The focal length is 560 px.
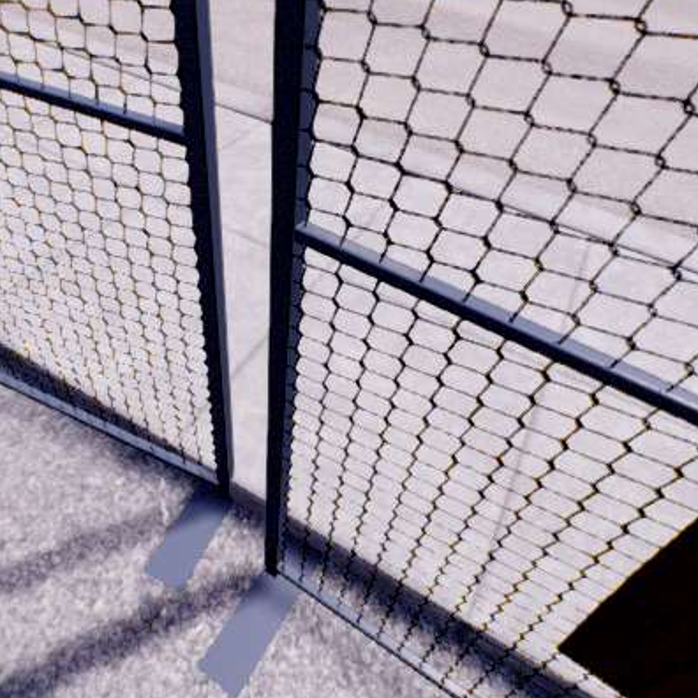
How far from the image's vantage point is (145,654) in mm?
2004

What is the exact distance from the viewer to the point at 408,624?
2156mm

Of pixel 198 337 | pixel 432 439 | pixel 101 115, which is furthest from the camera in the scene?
pixel 198 337

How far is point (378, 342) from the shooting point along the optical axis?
9.16ft

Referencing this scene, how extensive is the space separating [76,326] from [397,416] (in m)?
1.56

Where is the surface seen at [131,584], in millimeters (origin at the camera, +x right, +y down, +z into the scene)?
(-775, 812, 2129)

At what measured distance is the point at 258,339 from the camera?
272 centimetres

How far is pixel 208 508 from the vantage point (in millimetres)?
2325

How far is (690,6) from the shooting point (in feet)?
28.2

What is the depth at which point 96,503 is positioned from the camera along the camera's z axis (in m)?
2.29

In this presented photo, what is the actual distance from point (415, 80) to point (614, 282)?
2.97 meters

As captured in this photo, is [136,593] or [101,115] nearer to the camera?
[101,115]

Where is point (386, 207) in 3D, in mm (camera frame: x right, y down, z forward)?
(243, -933, 3553)

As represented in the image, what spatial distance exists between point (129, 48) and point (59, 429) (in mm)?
4649

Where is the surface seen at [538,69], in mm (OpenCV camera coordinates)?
(2166, -3210, 6093)

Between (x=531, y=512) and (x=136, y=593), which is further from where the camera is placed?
(x=531, y=512)

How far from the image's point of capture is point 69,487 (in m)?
2.32

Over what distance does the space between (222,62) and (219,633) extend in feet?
17.0

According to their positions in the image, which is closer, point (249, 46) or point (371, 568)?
point (371, 568)

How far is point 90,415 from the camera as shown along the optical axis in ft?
7.93

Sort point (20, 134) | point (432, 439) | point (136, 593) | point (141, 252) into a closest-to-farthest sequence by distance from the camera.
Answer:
point (136, 593) < point (432, 439) < point (141, 252) < point (20, 134)

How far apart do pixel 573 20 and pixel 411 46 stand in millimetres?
2990

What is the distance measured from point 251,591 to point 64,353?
4.32 feet
